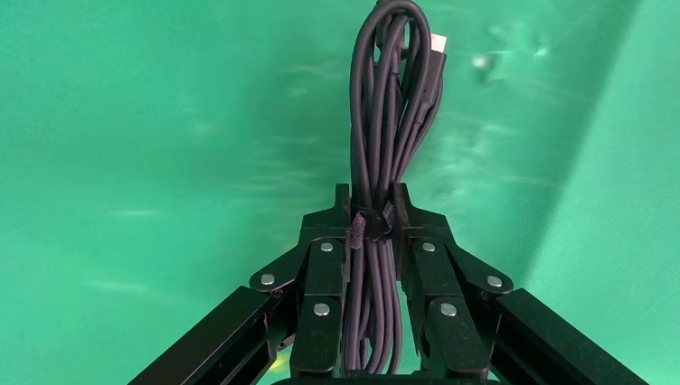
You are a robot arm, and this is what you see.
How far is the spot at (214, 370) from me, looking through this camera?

The depth is 86 millimeters.

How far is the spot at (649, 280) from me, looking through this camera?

The depth is 199 millimeters.

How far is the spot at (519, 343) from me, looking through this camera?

The depth is 96 millimeters.

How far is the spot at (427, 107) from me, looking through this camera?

The depth is 151 millimeters.

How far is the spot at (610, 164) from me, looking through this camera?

The depth is 188 millimeters.

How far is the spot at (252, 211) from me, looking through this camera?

The depth is 206 millimeters.

